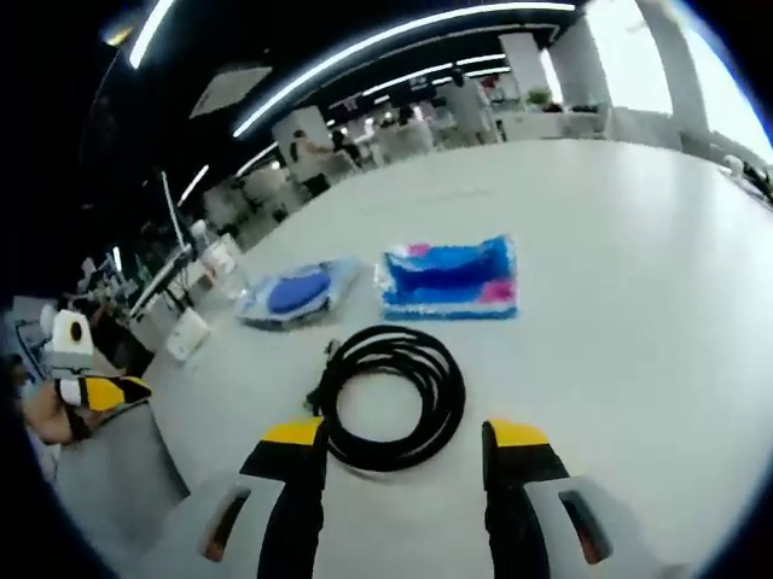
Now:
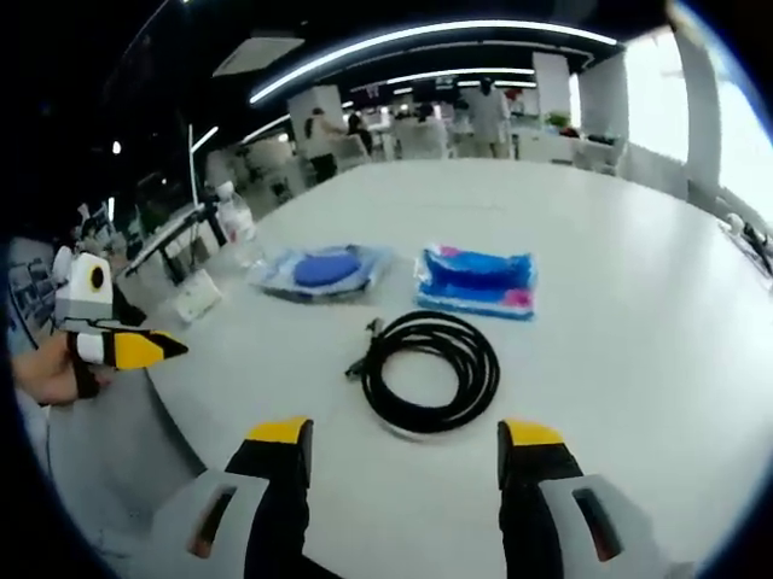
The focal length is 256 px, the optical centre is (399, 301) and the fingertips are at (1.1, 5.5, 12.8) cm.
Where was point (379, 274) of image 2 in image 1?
[343, 289]
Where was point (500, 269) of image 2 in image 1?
[472, 260]
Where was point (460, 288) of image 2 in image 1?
[431, 291]
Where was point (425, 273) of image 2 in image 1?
[388, 280]
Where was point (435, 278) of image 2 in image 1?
[400, 283]
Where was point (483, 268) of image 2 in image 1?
[453, 262]
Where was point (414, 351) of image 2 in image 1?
[374, 373]
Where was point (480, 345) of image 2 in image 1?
[444, 358]
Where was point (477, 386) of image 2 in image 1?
[443, 408]
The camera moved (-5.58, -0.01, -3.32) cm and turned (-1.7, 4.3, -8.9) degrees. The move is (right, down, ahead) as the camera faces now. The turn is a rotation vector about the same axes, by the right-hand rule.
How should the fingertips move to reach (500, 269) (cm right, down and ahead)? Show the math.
Same point in image 1: (472, 260)
Lens distortion: too large to triangulate
Depth by eye ≈ 26.4 cm
Right of the camera ≈ 11.1 cm
Down from the camera ≈ -3.5 cm
Offset = (right, down, depth) - fingertips = (11.1, -3.5, 26.4) - (1.1, 5.5, 12.8) = (10.0, -9.0, 13.6) cm
Between the fingers? no
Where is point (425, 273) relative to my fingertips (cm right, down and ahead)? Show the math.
Same point in image 1: (388, 280)
Lens distortion: small
With the camera's turn undone = (388, 280) rotated by (1.7, -4.3, 8.9) degrees = (373, 269)
Parallax in x = 373 - 425 = -52 px
Pixels from centre = 373 - 399 = -26 px
Depth = (focal length × move right - pixels from centre × move ahead) / parallax = (256 × (-5.58) - (-26) × (-3.32)) / (-52) = (-1428.48 - 86.32) / (-52) = -1514.8 / (-52) = 29.1 cm
Right of the camera = (x - centre x) × depth / focal length = (425 - 399) × 29.1 / 256 = 3.0 cm
Down from the camera = (y - centre y) × depth / focal length = (273 - 301) × 29.1 / 256 = -3.2 cm
Offset = (right, down, depth) - fingertips = (3.0, -3.2, 29.1) - (1.1, 5.5, 12.8) = (1.9, -8.7, 16.3) cm
Between the fingers? no
